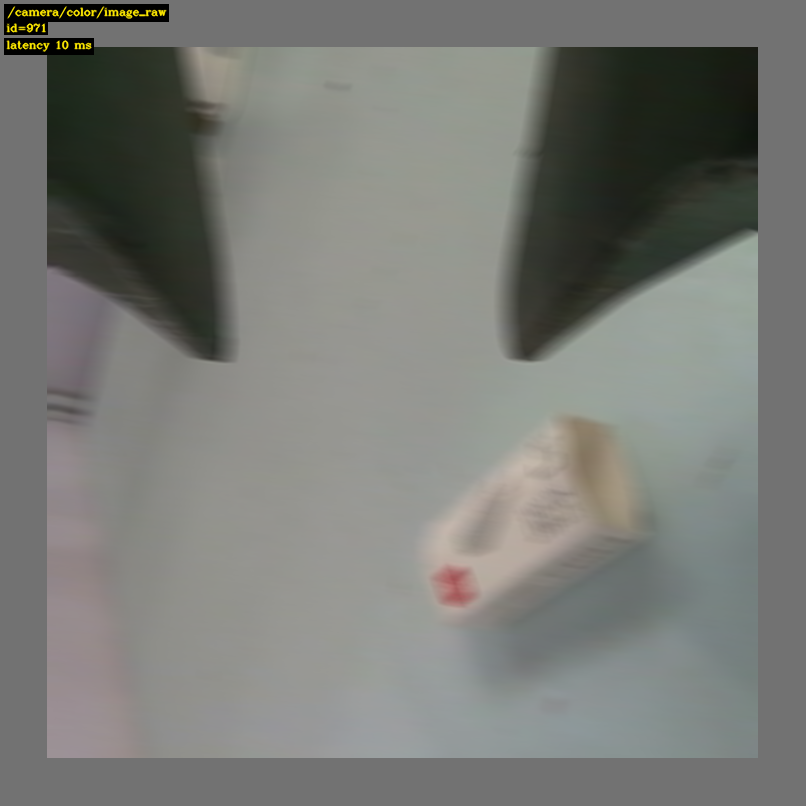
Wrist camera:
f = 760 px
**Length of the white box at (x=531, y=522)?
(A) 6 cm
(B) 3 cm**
A

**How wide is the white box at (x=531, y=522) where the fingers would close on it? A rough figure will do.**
3 cm

